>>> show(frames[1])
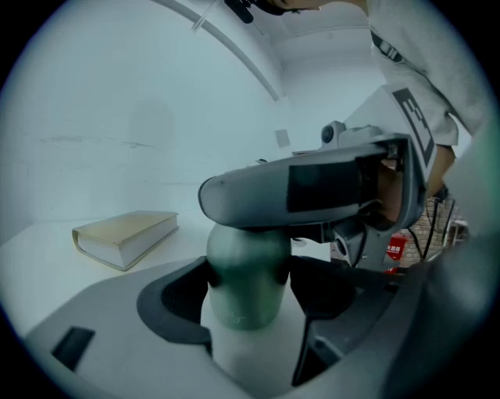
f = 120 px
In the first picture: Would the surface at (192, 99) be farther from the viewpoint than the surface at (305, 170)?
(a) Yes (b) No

a

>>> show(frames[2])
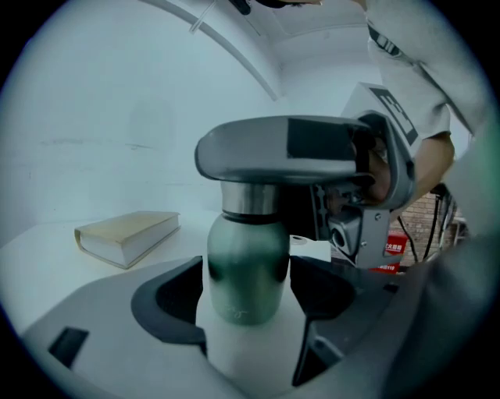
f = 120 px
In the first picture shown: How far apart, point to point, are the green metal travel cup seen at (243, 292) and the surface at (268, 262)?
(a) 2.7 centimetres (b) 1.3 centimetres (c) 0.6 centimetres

a

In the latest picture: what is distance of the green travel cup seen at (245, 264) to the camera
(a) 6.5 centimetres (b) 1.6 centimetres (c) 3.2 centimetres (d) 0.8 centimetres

a

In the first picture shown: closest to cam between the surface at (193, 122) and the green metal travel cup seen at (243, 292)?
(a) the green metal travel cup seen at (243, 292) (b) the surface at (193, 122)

a

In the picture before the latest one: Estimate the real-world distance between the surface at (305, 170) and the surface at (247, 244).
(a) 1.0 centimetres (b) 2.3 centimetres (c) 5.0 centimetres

c

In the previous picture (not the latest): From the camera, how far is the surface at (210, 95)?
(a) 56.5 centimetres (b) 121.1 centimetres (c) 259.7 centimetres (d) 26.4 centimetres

a

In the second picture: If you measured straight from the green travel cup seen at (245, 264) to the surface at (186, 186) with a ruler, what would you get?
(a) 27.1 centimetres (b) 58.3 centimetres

b

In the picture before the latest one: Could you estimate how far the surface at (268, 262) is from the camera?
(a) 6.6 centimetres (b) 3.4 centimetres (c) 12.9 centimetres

a

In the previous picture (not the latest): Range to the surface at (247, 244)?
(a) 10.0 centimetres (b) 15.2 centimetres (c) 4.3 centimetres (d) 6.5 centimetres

d

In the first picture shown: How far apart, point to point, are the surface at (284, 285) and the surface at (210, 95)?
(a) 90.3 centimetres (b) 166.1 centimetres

a

